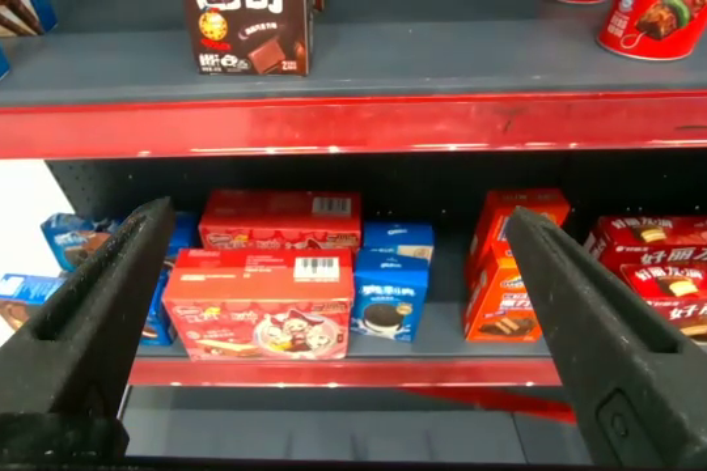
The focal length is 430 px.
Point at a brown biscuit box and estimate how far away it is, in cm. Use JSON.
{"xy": [249, 33], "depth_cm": 31.9}
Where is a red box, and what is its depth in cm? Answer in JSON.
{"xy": [258, 302], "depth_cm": 53.4}
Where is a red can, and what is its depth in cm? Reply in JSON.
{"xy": [653, 28], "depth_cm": 32.5}
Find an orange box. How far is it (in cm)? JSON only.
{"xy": [499, 318], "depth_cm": 59.8}
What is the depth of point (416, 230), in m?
0.635
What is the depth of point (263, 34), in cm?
31.8
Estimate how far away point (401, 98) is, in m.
0.316
